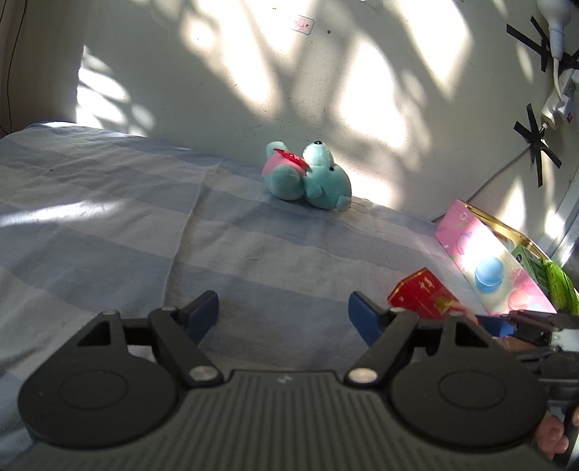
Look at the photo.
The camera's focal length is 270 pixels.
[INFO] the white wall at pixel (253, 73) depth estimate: 0.32 meters
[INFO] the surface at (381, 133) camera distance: 0.37 meters
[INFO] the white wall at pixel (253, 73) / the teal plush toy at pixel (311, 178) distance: 0.17 meters
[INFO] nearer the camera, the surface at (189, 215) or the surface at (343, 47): the surface at (189, 215)
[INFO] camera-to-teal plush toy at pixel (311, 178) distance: 0.29 meters
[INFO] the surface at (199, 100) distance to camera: 0.34 meters
